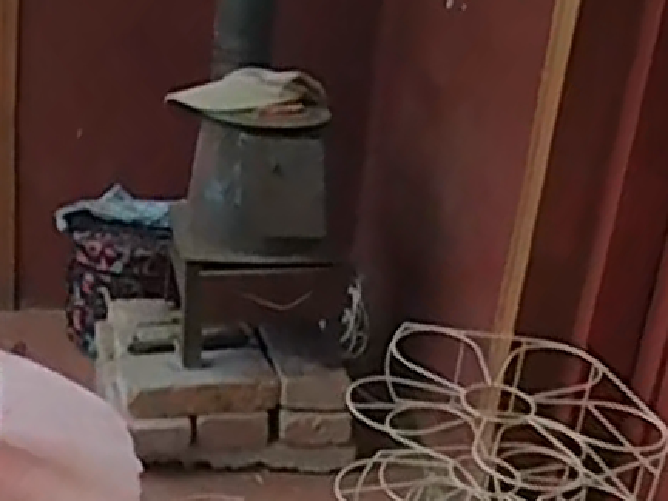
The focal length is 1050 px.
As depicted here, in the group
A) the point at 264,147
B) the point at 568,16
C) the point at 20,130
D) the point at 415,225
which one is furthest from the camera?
the point at 20,130

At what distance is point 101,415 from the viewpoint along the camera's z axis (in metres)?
0.937

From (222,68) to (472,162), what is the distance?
0.471 metres

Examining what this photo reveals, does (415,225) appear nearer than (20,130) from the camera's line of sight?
Yes

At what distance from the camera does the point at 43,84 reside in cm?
179.0

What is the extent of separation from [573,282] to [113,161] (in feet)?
2.987

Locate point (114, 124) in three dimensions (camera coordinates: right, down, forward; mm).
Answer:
(-382, -220, 1811)

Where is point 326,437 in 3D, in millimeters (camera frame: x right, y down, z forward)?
(-12, 281, 1569)

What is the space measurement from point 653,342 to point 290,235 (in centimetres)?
50.2

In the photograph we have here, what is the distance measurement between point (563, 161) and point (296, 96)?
461 millimetres

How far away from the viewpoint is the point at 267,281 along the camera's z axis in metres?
1.501

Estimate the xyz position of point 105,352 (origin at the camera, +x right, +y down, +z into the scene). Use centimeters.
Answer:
(-37.1, 16.5, 168.0)

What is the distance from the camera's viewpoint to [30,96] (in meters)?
1.807

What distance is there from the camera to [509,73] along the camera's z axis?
1346 mm

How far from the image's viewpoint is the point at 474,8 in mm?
1479

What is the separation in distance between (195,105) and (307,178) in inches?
7.98

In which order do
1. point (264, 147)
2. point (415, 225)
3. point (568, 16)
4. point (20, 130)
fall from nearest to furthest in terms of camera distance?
point (568, 16) → point (264, 147) → point (415, 225) → point (20, 130)

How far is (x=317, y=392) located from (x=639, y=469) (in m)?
0.518

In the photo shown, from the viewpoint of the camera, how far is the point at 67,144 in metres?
1.848

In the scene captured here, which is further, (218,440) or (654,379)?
(218,440)

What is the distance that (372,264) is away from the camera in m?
1.780

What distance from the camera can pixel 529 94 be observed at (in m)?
1.277

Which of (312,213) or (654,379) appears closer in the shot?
(654,379)
